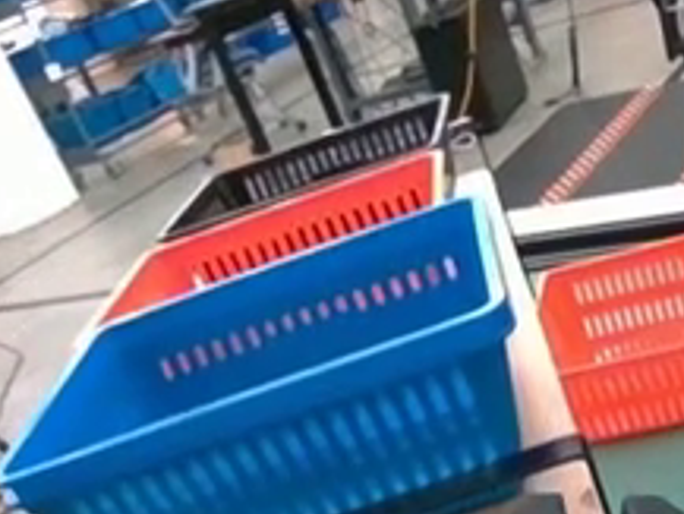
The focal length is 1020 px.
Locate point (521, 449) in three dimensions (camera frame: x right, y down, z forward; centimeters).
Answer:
(4.6, 4.9, 25.4)

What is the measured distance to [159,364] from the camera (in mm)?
373

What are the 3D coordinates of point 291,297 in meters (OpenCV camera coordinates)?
(-0.016, 0.015, 0.365)

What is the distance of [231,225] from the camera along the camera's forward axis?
0.486 m

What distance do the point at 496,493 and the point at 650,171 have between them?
3.098 meters

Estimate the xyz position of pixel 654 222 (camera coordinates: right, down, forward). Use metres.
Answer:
(0.251, -0.029, 0.802)

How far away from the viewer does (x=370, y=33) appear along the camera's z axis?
192.50 inches

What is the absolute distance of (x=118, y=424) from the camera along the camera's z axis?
1.138 feet

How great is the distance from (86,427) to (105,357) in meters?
0.040

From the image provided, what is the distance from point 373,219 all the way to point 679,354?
18.9 centimetres

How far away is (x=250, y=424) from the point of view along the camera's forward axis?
262 millimetres

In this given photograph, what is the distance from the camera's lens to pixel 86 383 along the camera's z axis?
344 millimetres

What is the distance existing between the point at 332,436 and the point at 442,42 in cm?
438.2

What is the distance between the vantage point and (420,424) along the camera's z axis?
0.849 feet

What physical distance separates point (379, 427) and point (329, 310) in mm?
109

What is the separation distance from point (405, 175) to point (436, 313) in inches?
4.55

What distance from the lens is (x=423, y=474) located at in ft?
0.863

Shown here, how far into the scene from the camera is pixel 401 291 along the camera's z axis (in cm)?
35.9
